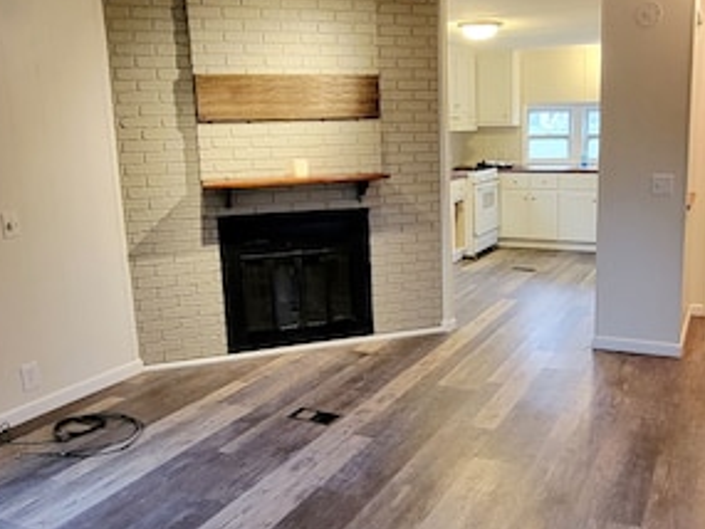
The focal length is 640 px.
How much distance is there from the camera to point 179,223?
4068 millimetres

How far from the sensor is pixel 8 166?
3423 mm

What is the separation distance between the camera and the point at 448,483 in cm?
258

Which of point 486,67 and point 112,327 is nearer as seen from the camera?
point 112,327

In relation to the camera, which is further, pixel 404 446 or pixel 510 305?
pixel 510 305

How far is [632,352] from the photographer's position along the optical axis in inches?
146

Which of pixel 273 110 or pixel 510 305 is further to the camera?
pixel 510 305

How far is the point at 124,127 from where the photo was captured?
3915mm

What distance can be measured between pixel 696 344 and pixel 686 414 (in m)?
1.04

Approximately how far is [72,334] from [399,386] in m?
1.76

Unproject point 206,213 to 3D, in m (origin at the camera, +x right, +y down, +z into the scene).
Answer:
(-0.83, -0.32, 4.09)

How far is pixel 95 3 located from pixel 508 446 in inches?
124

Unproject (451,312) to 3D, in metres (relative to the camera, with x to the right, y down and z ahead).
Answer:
(0.73, 0.34, 4.49)

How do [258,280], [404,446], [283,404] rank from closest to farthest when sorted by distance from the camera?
[404,446] → [283,404] → [258,280]

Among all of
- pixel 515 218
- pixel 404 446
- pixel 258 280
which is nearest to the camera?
pixel 404 446

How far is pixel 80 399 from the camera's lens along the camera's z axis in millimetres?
3820

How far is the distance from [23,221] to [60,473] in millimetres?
1256

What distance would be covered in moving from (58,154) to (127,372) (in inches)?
51.1

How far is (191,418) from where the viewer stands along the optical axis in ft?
11.3

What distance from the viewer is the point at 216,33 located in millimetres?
3860

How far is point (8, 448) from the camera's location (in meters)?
3.32

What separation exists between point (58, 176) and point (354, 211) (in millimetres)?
1625

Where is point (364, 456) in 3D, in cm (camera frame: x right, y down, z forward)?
(8, 83, 287)
